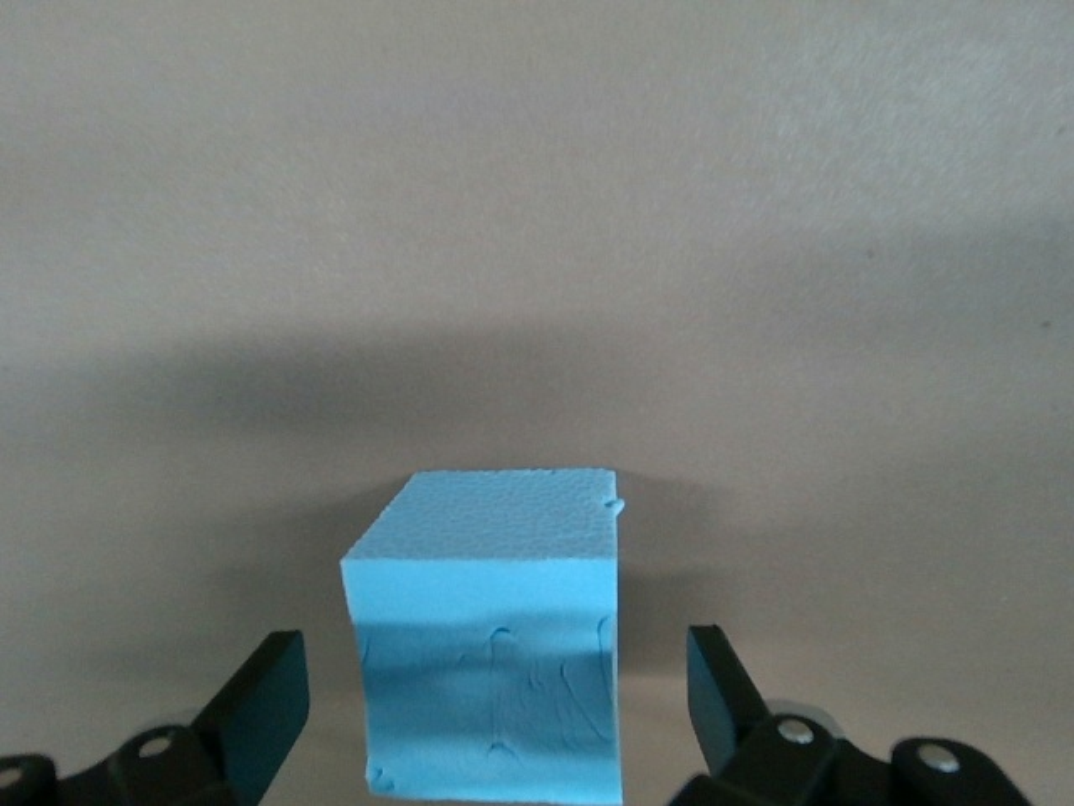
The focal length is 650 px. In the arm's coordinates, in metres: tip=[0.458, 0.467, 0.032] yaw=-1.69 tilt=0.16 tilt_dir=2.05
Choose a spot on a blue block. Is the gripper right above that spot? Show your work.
Blue block: at (485, 664)
Where the gripper would land: (498, 642)
Error right in the picture: about 0.003 m
Error up in the picture: about 0.014 m, after correcting for the viewing angle (in raw pixels, the point is below the landing spot)
Picture right, in the arm's axes = (cos(yaw), sin(yaw)) = (cos(-1.69), sin(-1.69)) = (-0.119, -0.993)
Picture up, in the arm's axes = (-sin(yaw), cos(yaw)) = (0.993, -0.119)
Move = error right * picture right + error up * picture up = 0.003 * (-0.119, -0.993) + 0.014 * (0.993, -0.119) = (0.014, -0.005) m
Target = tip + move = (0.458, 0.467) + (0.014, -0.005) = (0.472, 0.462) m
Distance to move = sqrt(0.014^2 + (-0.005)^2) = 0.015 m
Lined up (within 0.02 m)? 0.015 < 0.02, so yes
